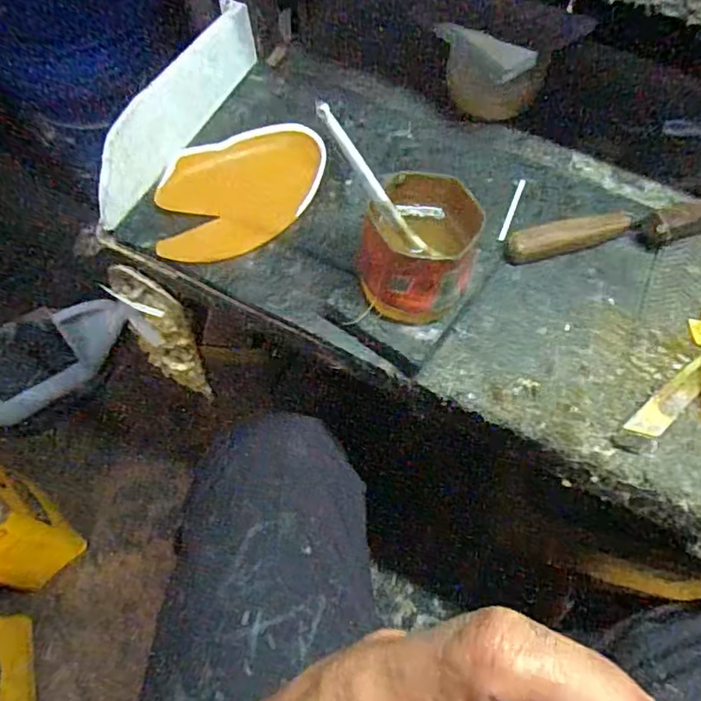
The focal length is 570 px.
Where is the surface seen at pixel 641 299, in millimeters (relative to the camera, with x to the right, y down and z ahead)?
(236, -41, 455)

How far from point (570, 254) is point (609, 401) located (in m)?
0.133

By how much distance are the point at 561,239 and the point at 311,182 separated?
21.4cm

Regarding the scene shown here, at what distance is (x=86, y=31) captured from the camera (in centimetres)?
47.7

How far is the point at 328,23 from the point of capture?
55.5cm

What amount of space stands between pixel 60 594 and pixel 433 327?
2.818 ft

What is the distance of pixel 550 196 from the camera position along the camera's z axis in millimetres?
503

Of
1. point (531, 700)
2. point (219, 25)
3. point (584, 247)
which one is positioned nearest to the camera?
point (531, 700)

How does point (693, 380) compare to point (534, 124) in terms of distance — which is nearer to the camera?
point (693, 380)

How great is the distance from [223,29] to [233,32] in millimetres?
14

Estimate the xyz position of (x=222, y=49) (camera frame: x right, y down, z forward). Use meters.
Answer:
(-0.115, -0.273, 0.532)

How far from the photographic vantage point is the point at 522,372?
43.0 cm

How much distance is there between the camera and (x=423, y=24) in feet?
1.760

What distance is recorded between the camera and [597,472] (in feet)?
1.322

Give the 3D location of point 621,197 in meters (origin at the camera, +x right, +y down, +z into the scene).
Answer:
(0.243, -0.137, 0.506)

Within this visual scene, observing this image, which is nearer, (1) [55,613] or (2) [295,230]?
(2) [295,230]

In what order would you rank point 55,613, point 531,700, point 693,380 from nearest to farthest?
point 531,700 < point 693,380 < point 55,613

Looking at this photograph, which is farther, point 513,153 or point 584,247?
point 513,153

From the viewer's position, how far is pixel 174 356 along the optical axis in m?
0.600

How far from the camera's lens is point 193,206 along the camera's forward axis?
486mm

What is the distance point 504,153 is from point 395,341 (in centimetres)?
23.2

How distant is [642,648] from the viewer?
478mm

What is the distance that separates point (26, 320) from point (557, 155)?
2.687 ft
